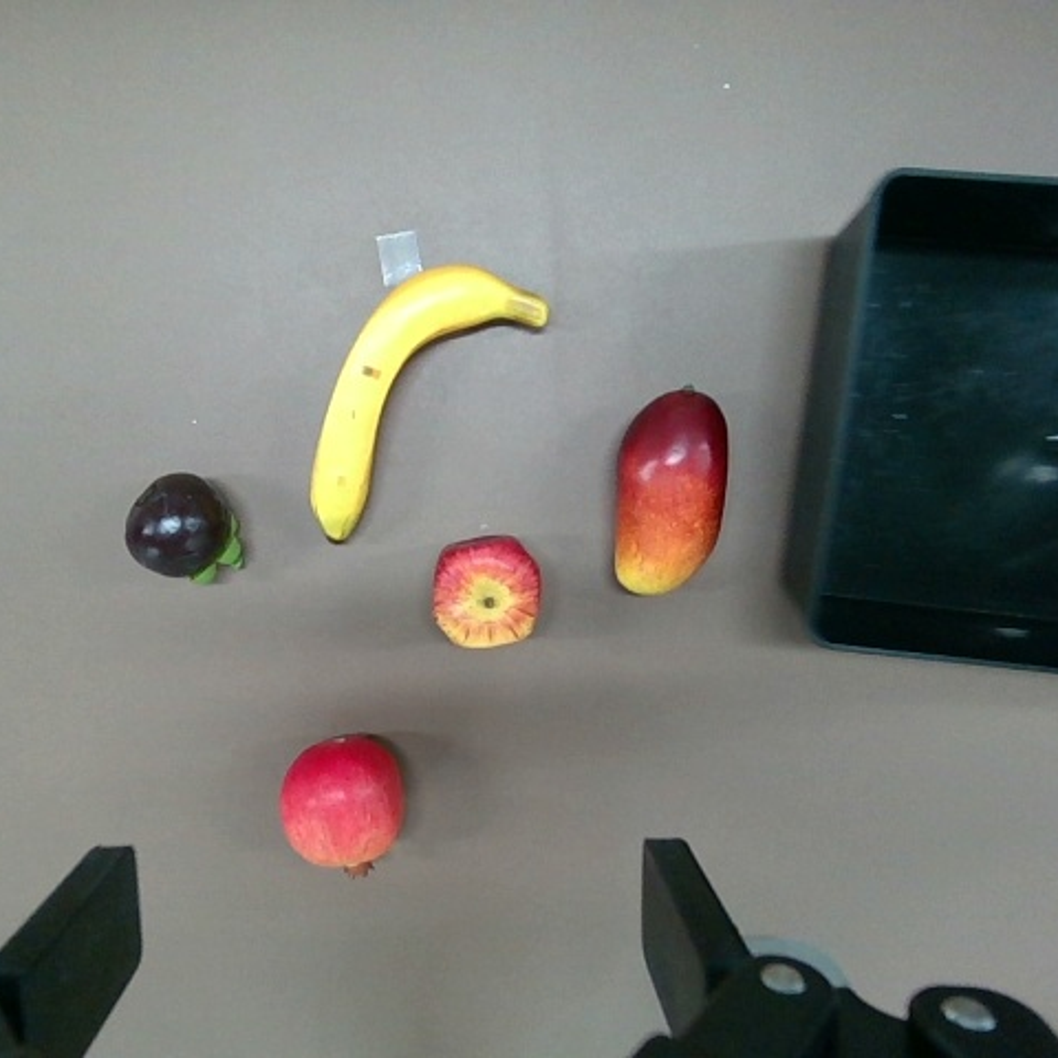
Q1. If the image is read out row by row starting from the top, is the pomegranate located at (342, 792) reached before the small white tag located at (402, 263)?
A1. no

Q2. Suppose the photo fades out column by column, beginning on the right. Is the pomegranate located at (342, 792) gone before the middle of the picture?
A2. no

